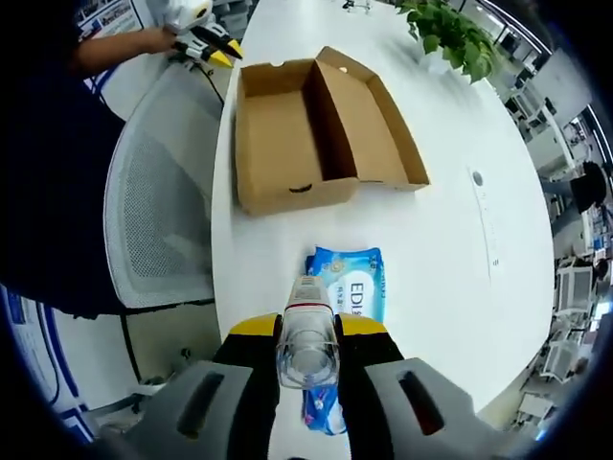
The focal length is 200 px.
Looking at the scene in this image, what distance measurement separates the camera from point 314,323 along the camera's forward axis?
0.295ft

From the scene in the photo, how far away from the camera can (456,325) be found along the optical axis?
0.949 feet

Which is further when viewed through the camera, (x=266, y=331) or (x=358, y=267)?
(x=358, y=267)

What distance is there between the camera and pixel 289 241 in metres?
0.319

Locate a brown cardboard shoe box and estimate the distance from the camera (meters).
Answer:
(287, 144), 0.353 meters

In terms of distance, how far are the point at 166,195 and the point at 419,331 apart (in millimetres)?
496

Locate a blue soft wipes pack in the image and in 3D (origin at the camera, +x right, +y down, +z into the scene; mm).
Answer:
[350, 285], at (60, 81, 269)

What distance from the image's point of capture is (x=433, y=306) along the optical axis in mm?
299

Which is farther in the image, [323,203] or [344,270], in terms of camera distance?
[323,203]

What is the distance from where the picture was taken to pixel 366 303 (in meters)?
0.265

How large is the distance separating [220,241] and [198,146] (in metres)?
0.207

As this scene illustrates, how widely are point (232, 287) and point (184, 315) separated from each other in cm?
99.6

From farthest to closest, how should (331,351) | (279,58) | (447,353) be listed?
1. (279,58)
2. (447,353)
3. (331,351)

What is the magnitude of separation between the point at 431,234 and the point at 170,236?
17.74 inches

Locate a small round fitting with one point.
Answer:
[477, 178]

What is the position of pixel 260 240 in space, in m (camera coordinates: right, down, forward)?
(-0.076, 0.021, 0.318)

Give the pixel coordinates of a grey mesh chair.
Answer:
[158, 207]

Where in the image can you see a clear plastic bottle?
(308, 340)

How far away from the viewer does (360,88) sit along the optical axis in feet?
1.163

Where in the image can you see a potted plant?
[450, 34]

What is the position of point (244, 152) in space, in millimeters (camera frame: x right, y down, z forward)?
(-103, -122, 306)

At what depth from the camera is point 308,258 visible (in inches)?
12.05

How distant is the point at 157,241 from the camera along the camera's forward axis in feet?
0.766
